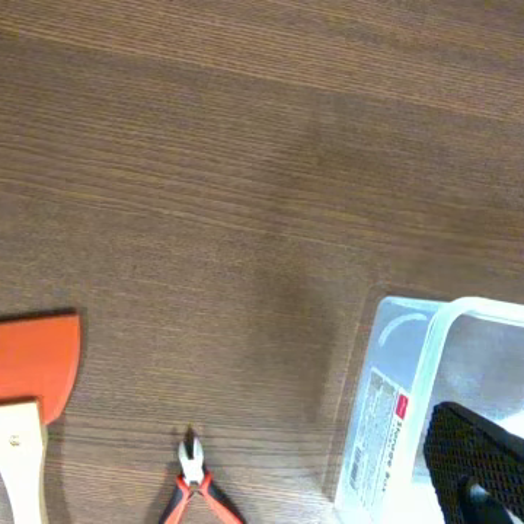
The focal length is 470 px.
### If a card slides sideways across the lens and the white label seen at (384, 399) is still visible after the wooden handle seen at (12, 419) is hidden, which side did the card come from, left or right?
1) right 2) left
2

### To centre the white label seen at (384, 399) by extending the frame, which side should I extend, left or right?
1) right 2) left
1

